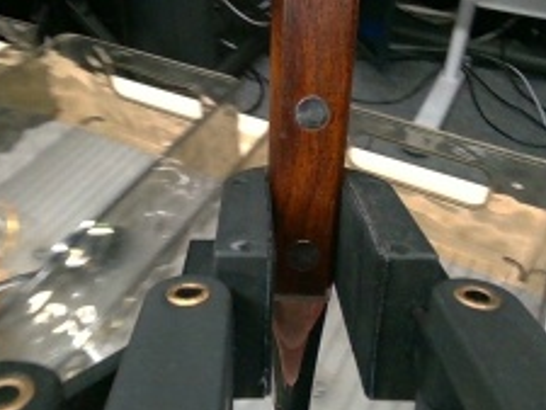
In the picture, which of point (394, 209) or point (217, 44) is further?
point (217, 44)

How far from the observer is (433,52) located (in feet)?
5.573

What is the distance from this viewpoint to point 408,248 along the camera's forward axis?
0.074m

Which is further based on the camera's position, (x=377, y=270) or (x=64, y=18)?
(x=64, y=18)

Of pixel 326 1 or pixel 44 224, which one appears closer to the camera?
pixel 326 1

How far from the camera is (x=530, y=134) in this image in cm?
143.7

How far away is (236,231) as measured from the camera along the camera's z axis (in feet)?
0.258

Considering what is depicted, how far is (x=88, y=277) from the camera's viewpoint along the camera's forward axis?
254 mm

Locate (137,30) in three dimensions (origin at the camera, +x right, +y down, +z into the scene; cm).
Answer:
(-39.5, -50.7, 148.5)

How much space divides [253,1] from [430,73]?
0.596 m

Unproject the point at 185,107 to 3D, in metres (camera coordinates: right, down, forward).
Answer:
(-0.063, -0.069, 0.371)

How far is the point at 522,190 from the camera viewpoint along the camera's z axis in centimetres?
28.5

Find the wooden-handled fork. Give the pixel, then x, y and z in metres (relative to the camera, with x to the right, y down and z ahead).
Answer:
(319, 64), at (0.007, -0.022, 0.082)

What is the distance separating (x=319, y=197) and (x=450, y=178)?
0.237 m

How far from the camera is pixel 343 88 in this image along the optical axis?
0.275ft

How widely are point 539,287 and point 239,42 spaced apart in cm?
146.8

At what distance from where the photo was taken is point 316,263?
0.312 ft
